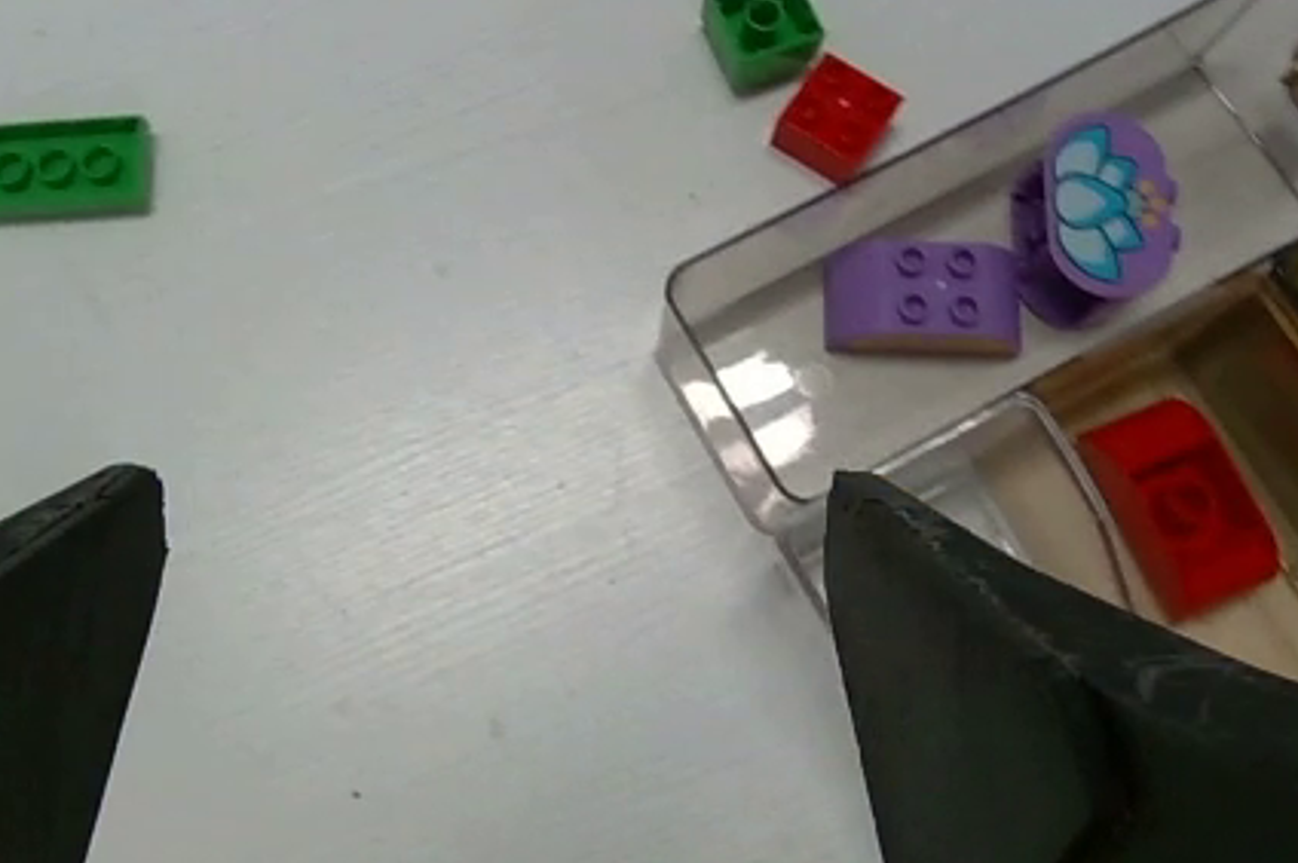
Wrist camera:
What's the z-distance of the small red brick at 831,117 from the camera?
Roughly 0.404 meters.
From the camera, how far is the long green brick at 53,166?
Around 0.423 meters.
What's the length of the vector from the long green brick at 53,166 to the small green brick at 760,26?
Roughly 0.254 meters.
is the small red brick at 831,117 thinner than 0.06 meters across
True or false?
True.
Compute the depth of the small green brick at 760,26 in camera coordinates.
It's 0.423 meters away.
